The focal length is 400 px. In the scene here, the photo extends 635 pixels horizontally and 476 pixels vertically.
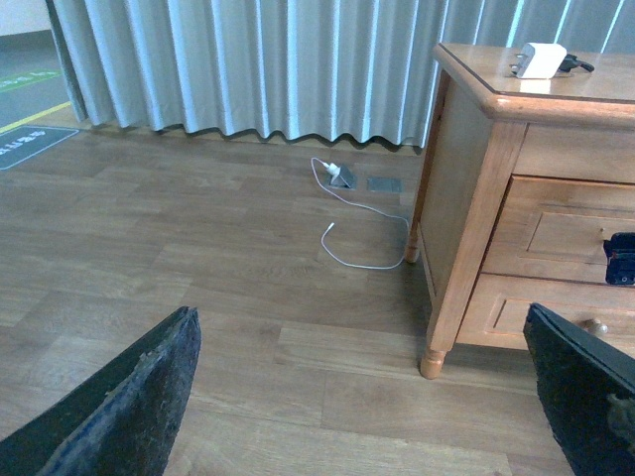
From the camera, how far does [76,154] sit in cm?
153.9

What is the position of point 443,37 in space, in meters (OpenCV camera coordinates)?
(0.466, -0.764, 1.454)

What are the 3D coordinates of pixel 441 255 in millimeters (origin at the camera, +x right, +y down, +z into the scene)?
(206, 20, 659)

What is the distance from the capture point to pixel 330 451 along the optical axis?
61.6 cm

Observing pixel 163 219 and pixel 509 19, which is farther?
pixel 509 19

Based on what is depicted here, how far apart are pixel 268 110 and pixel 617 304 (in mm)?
1434

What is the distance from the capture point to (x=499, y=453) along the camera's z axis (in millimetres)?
620

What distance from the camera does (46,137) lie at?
1.673 m

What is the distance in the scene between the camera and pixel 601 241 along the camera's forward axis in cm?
51.4

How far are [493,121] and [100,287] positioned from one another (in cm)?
88.8

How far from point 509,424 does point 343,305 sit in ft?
1.284

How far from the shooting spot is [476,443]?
0.631m

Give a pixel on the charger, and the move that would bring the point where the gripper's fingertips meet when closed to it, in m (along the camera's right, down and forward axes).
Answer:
[541, 59], offset (0.259, -0.241, 0.367)

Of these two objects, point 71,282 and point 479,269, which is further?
point 71,282

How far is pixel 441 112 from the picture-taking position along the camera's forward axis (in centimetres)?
76.3

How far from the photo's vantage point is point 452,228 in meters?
0.591

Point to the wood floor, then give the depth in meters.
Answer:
(199, 249), 1.054 meters

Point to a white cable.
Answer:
[344,263]

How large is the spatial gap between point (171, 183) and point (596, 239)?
123.4cm

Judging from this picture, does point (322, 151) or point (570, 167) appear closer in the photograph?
point (570, 167)

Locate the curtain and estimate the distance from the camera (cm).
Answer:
[249,69], 158.8 cm
